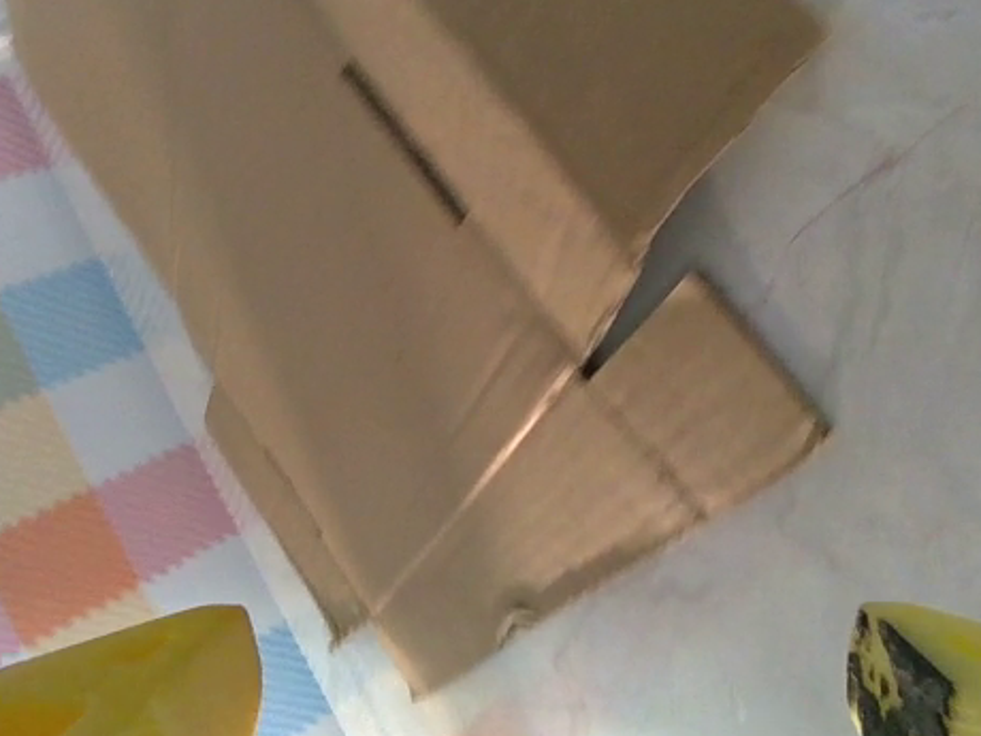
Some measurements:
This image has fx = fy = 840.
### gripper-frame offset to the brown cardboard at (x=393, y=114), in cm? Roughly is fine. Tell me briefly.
Go 4 cm left, 2 cm up and 17 cm forward.

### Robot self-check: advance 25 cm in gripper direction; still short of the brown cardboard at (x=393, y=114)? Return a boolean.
false

